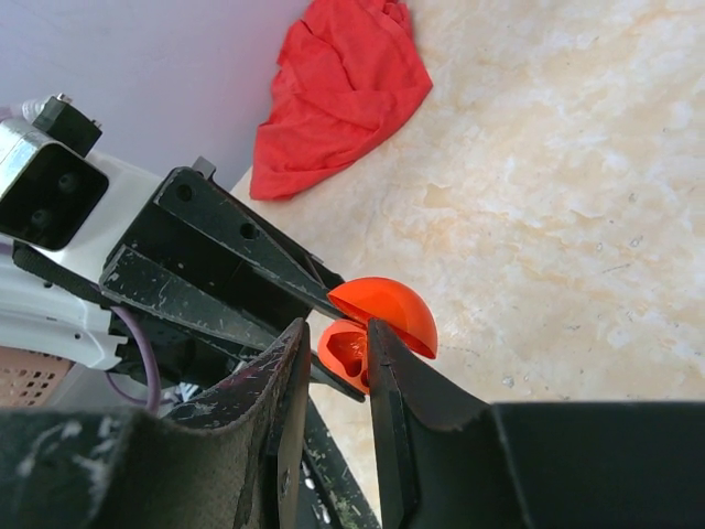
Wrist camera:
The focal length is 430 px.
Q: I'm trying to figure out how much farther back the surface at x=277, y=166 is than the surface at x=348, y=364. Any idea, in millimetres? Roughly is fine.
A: ~436mm
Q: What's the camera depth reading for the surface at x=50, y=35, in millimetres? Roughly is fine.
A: ~524mm
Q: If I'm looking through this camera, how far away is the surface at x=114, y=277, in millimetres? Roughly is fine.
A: ~182mm
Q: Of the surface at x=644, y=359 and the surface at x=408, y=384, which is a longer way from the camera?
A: the surface at x=644, y=359
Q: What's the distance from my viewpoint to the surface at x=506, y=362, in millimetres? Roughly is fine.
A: ~352mm
